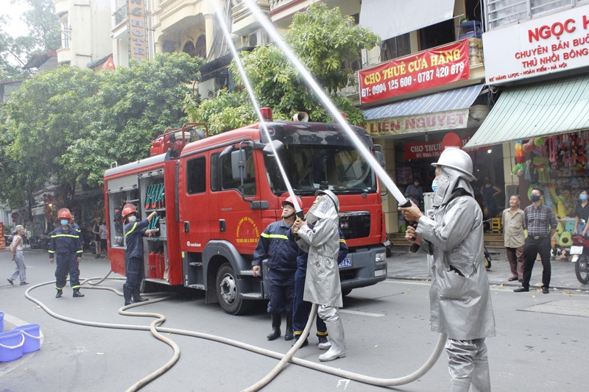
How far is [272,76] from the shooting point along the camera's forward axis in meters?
14.2

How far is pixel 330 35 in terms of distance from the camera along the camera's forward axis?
13719 mm

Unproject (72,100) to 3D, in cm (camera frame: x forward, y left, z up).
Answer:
(2352, 945, 407)

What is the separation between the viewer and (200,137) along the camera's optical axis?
10.0 m

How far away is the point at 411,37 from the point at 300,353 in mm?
12439

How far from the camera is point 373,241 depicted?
8.43 metres

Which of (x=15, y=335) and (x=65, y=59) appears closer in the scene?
(x=15, y=335)

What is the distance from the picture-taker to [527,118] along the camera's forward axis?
39.5 feet

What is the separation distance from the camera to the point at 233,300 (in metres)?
8.33

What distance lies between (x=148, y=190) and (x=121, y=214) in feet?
5.62

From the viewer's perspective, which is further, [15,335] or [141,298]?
[141,298]

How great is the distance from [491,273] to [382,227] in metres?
4.21

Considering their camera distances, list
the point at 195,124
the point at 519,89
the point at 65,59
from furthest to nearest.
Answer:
the point at 65,59 → the point at 519,89 → the point at 195,124

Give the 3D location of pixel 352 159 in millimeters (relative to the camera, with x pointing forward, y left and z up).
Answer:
(8430, -882, 562)

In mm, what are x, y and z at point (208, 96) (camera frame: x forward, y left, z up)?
(22406, 3479, 4032)

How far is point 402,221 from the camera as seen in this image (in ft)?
58.4

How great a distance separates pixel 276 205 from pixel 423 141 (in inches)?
414

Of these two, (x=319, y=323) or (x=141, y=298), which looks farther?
(x=141, y=298)

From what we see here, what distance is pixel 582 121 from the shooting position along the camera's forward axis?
35.0ft

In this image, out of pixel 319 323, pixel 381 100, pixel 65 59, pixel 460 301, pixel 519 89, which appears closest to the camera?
pixel 460 301

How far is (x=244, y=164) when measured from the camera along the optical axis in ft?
24.9

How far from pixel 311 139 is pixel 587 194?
723cm

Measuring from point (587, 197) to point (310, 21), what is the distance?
7.74 m
